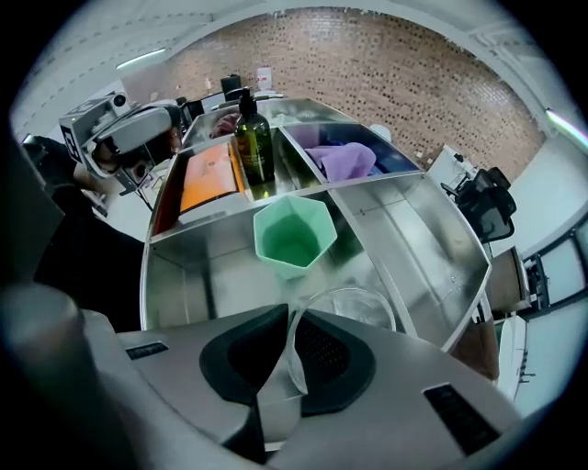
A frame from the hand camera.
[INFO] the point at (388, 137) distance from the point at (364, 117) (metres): 0.72
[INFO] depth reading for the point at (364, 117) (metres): 2.34
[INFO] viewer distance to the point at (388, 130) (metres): 2.22
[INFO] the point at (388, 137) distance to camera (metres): 2.22
